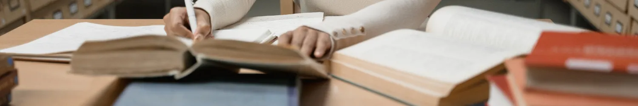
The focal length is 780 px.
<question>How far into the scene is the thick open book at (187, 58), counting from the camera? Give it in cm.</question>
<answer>119.4 cm</answer>
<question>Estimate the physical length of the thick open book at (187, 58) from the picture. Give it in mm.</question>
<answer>380 mm</answer>
